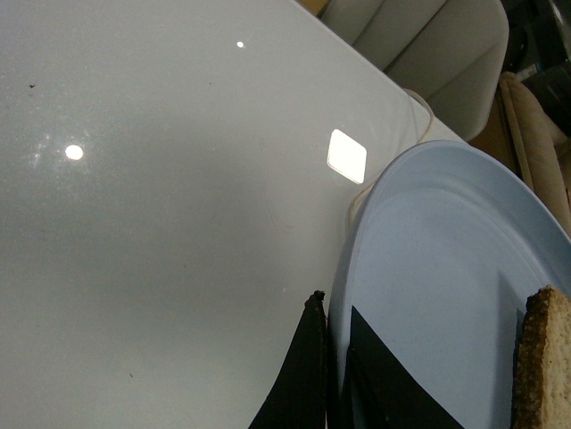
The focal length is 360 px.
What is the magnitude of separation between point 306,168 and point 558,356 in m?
0.344

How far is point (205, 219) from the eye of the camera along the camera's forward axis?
35.0 centimetres

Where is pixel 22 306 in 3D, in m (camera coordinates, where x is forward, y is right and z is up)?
(0.246, -0.184, -0.061)

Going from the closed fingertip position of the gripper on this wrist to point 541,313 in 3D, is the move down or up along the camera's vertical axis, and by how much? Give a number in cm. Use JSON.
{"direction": "down", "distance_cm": 2.3}

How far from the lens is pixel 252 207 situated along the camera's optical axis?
0.388m

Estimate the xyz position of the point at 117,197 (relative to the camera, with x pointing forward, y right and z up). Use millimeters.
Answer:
(308, -146, 18)

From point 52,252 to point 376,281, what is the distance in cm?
25.1

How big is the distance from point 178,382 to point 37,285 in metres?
0.129

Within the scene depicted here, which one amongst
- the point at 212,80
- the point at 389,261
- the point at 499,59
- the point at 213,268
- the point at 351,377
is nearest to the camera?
the point at 351,377

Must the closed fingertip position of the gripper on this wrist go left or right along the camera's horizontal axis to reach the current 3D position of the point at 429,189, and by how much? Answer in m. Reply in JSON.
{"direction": "right", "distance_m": 0.056}

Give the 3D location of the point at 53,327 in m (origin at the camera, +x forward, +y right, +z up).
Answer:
(0.252, -0.167, -0.077)

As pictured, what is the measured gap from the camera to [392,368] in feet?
0.233

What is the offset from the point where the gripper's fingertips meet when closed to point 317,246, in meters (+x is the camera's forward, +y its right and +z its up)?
(0.322, 0.028, -0.011)

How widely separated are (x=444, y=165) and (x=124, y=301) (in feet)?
0.831

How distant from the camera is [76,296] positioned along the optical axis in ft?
0.874

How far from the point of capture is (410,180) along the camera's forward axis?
149 mm

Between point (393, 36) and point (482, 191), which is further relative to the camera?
point (393, 36)

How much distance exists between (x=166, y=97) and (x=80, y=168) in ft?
0.403

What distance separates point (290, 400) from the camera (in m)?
0.063

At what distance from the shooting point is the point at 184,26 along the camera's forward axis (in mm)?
425

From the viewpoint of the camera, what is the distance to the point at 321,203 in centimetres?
45.3

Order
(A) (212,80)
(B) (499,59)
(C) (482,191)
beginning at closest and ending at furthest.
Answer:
(C) (482,191)
(A) (212,80)
(B) (499,59)

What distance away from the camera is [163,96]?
0.372 metres

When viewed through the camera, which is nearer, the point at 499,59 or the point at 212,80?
the point at 212,80

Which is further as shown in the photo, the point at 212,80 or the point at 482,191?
the point at 212,80

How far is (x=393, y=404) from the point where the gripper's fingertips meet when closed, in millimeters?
41

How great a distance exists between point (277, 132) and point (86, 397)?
0.336 metres
